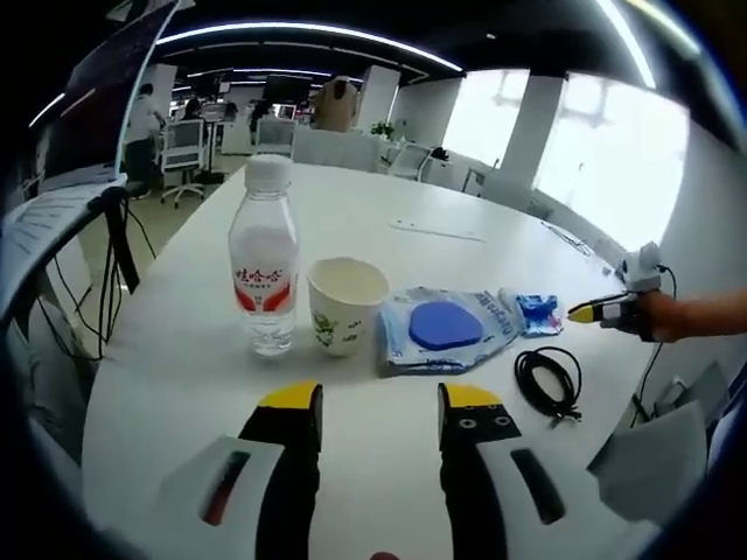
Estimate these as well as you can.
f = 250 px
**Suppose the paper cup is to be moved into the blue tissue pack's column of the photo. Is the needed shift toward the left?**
no

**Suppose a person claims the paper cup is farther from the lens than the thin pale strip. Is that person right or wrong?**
wrong

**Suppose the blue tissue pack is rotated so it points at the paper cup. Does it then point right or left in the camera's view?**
left

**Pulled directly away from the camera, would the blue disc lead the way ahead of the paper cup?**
yes

